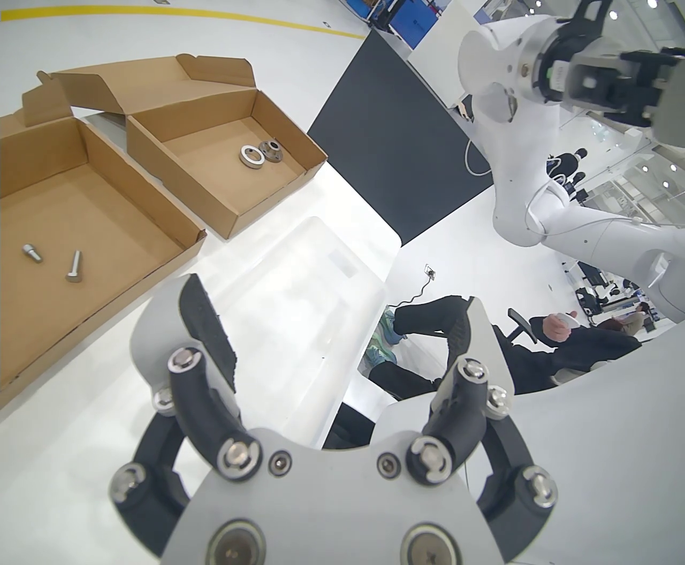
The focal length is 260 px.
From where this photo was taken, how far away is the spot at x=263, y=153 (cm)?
55.5 centimeters
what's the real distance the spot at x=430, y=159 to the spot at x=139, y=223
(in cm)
105.2 centimeters
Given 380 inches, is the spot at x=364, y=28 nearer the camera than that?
yes
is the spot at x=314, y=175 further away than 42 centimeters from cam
yes
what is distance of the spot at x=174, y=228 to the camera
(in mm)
356 millimeters
